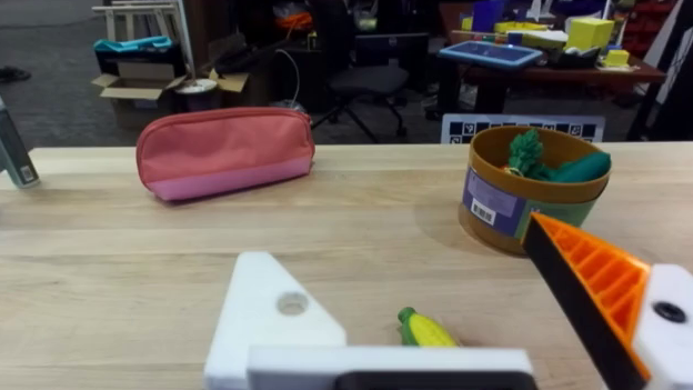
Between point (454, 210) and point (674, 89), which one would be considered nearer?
point (454, 210)

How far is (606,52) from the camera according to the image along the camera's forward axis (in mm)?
1498

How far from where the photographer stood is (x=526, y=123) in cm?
162.8

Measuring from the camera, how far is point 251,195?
546 millimetres

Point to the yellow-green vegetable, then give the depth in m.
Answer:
(427,328), 0.314 m

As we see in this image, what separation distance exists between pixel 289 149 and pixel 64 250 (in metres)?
0.291

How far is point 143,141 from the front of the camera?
50.8cm

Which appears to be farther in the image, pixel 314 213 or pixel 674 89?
pixel 674 89

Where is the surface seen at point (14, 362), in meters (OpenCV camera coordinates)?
(-0.273, 0.138, 0.327)

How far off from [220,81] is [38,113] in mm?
1572

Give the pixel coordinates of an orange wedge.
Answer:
(594, 291)

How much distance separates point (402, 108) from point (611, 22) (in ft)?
6.251

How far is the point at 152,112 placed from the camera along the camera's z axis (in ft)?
9.991

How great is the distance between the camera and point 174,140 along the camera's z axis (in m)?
0.520

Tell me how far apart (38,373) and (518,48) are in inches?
65.17

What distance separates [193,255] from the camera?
0.441 metres

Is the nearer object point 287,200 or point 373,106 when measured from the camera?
point 287,200

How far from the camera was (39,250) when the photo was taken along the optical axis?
1.457 ft

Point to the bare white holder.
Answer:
(267, 313)

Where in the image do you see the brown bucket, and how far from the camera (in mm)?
[522,197], 398 mm

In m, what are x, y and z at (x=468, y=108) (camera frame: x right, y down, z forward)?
(0.844, -0.601, 2.831)
